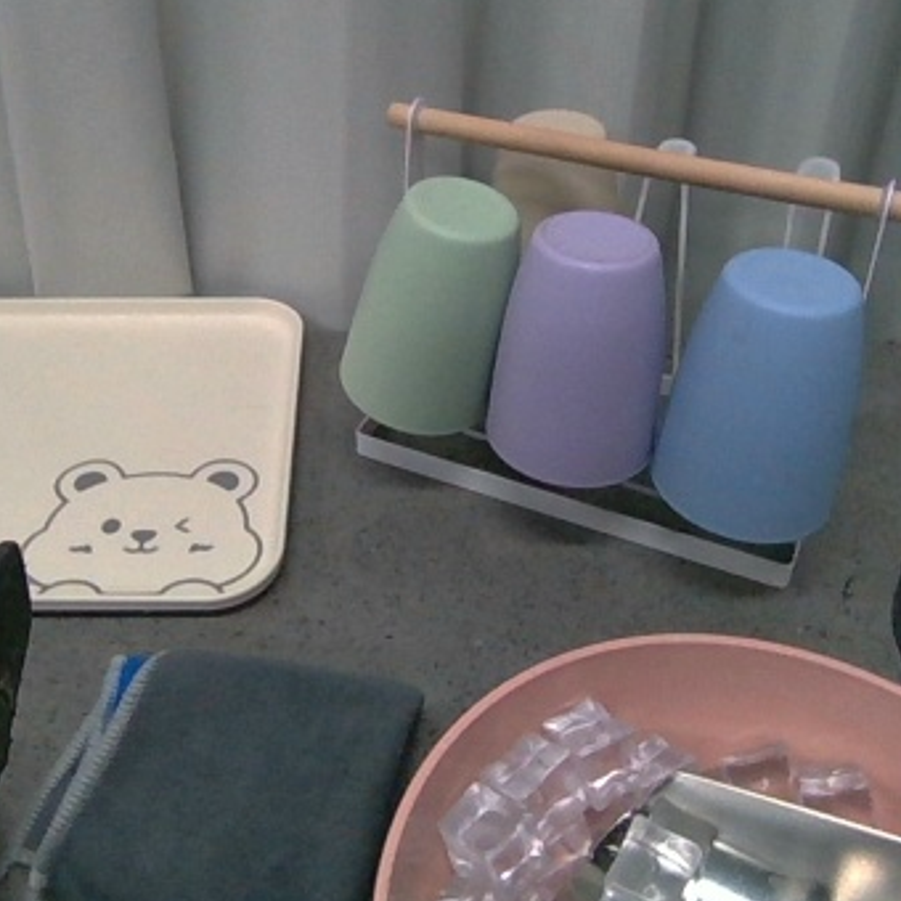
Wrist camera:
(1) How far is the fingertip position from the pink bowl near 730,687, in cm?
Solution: About 27.4 centimeters
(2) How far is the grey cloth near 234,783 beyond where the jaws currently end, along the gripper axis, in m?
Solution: About 0.173 meters
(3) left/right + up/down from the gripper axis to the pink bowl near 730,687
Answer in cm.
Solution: 11.1 centimeters right, 19.5 centimeters down
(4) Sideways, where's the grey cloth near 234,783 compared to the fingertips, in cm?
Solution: 5.2 centimeters left
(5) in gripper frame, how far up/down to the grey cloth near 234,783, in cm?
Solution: 26.3 centimeters down
